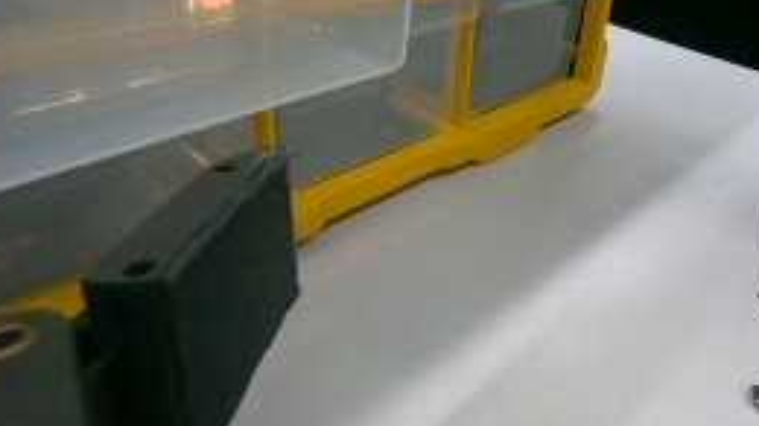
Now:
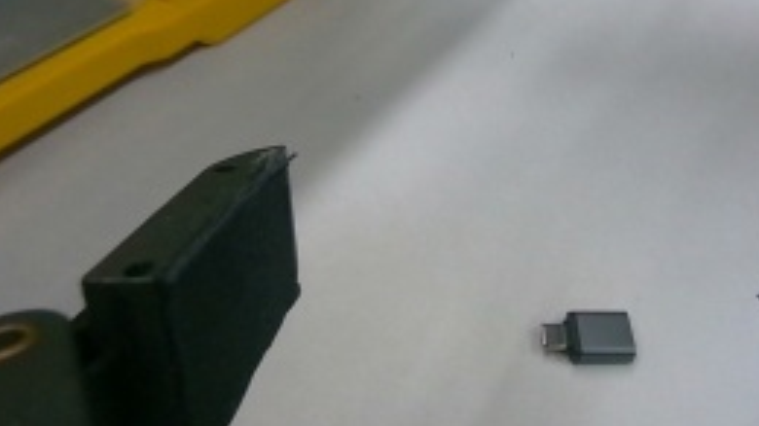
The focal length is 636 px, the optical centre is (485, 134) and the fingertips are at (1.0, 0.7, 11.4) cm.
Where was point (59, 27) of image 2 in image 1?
[397, 134]
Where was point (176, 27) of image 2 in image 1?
[466, 146]
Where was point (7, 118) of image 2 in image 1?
[364, 187]
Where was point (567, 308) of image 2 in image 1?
out of view
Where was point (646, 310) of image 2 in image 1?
out of view
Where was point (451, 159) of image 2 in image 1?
[665, 265]
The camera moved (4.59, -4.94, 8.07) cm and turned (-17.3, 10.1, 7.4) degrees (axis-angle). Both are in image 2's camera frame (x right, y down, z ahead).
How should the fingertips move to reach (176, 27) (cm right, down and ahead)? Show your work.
In image 1: (466, 146)
Lens distortion: small
With the camera's turn undone = (466, 146) rotated by (17.3, -10.1, -7.4) degrees = (337, -43)
Shift in x = 337 - 176 = 161 px
Pixels from centre = 337 - 485 = -148 px
Depth = (focal length * move right - pixels from centre * move ahead) / shift = (636 * 4.59 - (-148) * 8.07) / 161 = (2919.24 - (-1194.36)) / 161 = 4113.6 / 161 = 25.6 cm
Right of the camera = (x - centre x) * depth / focal length = (176 - 485) * 25.6 / 636 = -12.4 cm
Down from the camera = (y - centre y) * depth / focal length = (27 - 134) * 25.6 / 636 = -4.3 cm
From the fingertips = (right, down, depth) - fingertips = (-12.4, -4.3, 25.6) - (1.0, 0.7, 11.4) = (-13.4, -5.0, 14.2) cm
Between the fingers? no
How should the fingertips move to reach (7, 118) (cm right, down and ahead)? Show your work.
In image 1: (364, 187)
Lens distortion: small
With the camera's turn undone = (364, 187) rotated by (17.3, -10.1, -7.4) degrees = (234, 15)
Shift in x = 234 - 7 = 227 px
Pixels from centre = 234 - 485 = -251 px
Depth = (focal length * move right - pixels from centre * move ahead) / shift = (636 * 4.59 - (-251) * 8.07) / 227 = (2919.24 - (-2025.57)) / 227 = 4944.81 / 227 = 21.8 cm
Right of the camera ~ -16.6 cm
Down from the camera ~ -0.6 cm
From the fingertips = (right, down, depth) - fingertips = (-16.6, -0.6, 21.8) - (1.0, 0.7, 11.4) = (-17.6, -1.3, 10.4) cm
Between the fingers? no
